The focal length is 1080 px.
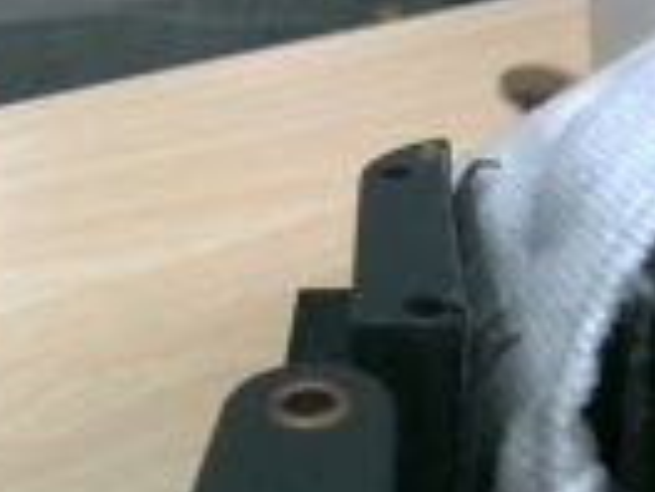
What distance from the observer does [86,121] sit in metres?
0.475

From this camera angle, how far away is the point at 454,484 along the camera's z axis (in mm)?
80

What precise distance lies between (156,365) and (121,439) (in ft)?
0.107

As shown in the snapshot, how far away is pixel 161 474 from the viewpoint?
35.1 centimetres

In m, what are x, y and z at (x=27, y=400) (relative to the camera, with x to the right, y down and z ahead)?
(-0.097, 0.049, 0.366)

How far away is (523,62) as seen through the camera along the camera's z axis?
1.834ft

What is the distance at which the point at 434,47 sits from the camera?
0.559 metres

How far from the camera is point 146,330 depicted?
15.46 inches

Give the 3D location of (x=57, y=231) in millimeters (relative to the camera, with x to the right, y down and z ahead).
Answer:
(-102, -7, 423)

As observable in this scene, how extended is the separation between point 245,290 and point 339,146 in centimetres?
10.2

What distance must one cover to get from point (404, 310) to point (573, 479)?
1.8cm

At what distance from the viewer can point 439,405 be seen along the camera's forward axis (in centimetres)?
7.9

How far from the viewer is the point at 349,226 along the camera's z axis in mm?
447

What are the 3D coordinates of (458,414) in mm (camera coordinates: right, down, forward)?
(10, 12, 79)

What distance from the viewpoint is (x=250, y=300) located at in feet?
1.343
